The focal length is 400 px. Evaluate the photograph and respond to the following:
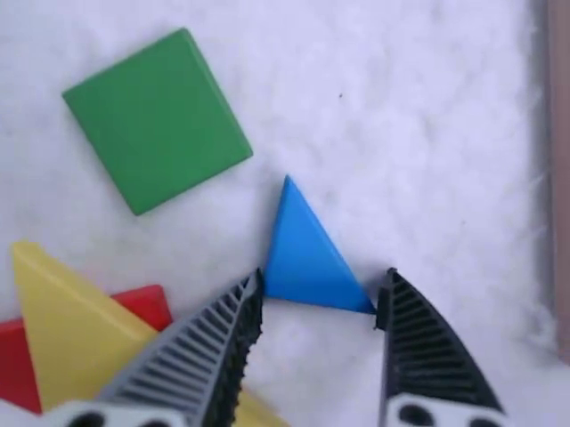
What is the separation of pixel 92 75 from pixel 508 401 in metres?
0.161

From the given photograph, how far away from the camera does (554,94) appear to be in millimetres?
112

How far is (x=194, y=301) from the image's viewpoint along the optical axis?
0.124 meters

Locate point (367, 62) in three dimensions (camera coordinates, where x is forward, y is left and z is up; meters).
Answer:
(0.111, -0.023, 0.042)

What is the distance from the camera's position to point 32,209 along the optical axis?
115 millimetres

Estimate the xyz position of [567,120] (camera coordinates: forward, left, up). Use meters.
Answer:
(0.112, -0.079, 0.026)

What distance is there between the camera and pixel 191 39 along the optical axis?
0.347ft

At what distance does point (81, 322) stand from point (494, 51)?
131 millimetres

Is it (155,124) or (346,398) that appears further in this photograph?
(346,398)

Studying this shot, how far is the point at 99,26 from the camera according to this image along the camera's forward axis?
10.8 centimetres

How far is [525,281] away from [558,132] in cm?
4.5

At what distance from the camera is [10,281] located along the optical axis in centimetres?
12.1

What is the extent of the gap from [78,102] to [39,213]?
34mm

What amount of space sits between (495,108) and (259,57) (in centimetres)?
6.8

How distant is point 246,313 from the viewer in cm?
10.8

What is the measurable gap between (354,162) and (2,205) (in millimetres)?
101

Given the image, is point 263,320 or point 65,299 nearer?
point 65,299

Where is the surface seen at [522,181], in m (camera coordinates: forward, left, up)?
(0.118, -0.069, 0.010)

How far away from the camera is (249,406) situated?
0.407ft

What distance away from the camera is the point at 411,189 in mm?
118
